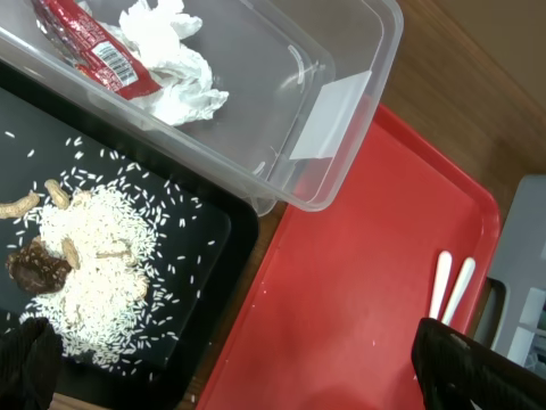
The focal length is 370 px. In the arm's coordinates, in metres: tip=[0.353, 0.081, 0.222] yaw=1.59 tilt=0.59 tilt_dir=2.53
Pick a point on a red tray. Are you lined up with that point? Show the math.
Red tray: pixel (316, 357)
Where the gripper would land: (133, 248)
Offset right in the picture ≈ 0.188 m
Offset up in the picture ≈ -0.119 m
Picture right, in the arm's axes = (cos(yaw), sin(yaw)) = (cos(1.59), sin(1.59)) = (-0.019, 1.000)
Picture up, in the arm's axes = (-sin(yaw), cos(yaw)) = (-1.000, -0.019)
Move = offset right * picture right + offset up * picture up = 0.188 * (-0.019, 1.000) + (-0.119) * (-1.000, -0.019) = (0.115, 0.190) m
New position = tip + move = (0.353, 0.081) + (0.115, 0.190) = (0.468, 0.271) m
Length of the move = sqrt(0.115^2 + 0.190^2) = 0.222 m
Lined up (within 0.02 m)? 0.222 >= 0.02, so no
